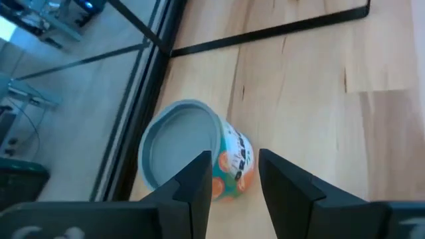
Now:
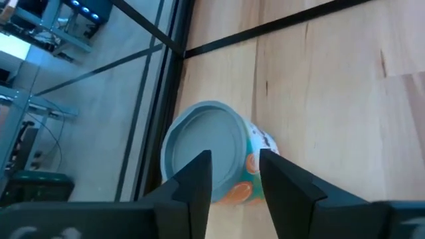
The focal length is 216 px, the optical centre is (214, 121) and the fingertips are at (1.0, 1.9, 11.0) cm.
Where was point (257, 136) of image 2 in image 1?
[232, 136]
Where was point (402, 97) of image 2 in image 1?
[357, 111]
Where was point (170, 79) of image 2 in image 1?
[154, 76]
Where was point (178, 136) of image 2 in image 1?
[158, 131]
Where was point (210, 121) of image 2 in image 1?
[190, 119]
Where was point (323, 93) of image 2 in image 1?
[292, 102]
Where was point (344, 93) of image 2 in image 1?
[309, 103]
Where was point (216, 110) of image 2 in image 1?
[196, 109]
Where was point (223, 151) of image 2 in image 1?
[199, 148]
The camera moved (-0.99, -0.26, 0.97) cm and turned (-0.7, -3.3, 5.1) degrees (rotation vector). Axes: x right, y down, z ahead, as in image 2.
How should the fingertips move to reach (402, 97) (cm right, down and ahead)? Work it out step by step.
Match in image 1: (357, 111)
Lens distortion: small
Corrected for the turn = (357, 111) rotated by (0.7, 3.3, -5.1) degrees = (374, 94)
Parallax in x = 374 - 402 = -28 px
Pixels from centre = 374 - 214 = 160 px
Depth = (focal length * move right - pixels from centre * move ahead) / parallax = (216 * (-0.99) - 160 * 0.97) / (-28) = (-213.84 - 155.2) / (-28) = -369.04 / (-28) = 13.2 cm
Right of the camera ≈ 11.7 cm
Down from the camera ≈ -1.5 cm
Offset = (right, down, depth) - fingertips = (11.7, -1.5, 13.2) - (1.0, 1.9, 11.0) = (10.7, -3.4, 2.2) cm
If I closed now, would that point be between the fingertips? no
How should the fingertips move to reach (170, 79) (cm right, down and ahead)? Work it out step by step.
Match in image 1: (154, 76)
Lens distortion: small
Corrected for the turn = (154, 76) rotated by (0.7, 3.3, -5.1) degrees = (163, 79)
Parallax in x = 163 - 170 = -7 px, too small to triangulate
Depth ≈ 25.0 cm
Right of the camera = (x - centre x) * depth / focal length = (170 - 214) * 25.0 / 216 = -5.1 cm
Down from the camera = (y - centre y) * depth / focal length = (79 - 121) * 25.0 / 216 = -4.9 cm
Offset = (right, down, depth) - fingertips = (-5.1, -4.9, 25.0) - (1.0, 1.9, 11.0) = (-6.1, -6.8, 14.0) cm
If I closed now, would that point be between the fingertips? no
